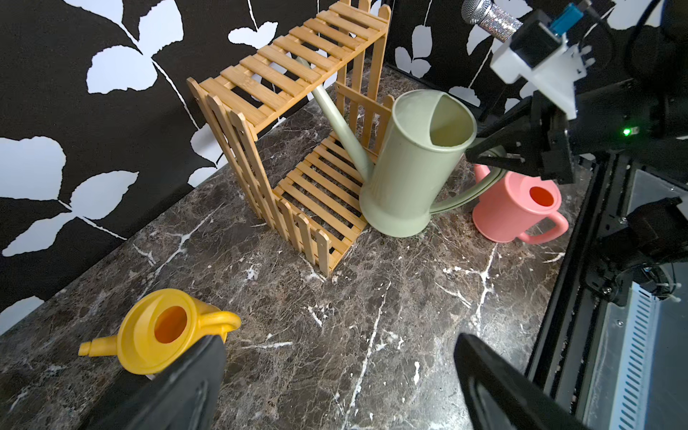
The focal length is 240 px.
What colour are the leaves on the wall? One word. White
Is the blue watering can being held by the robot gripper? No, the held watering can is pale green.
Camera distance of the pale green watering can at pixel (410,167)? 0.331m or so.
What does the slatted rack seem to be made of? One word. Wood
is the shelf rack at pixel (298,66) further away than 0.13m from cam Yep
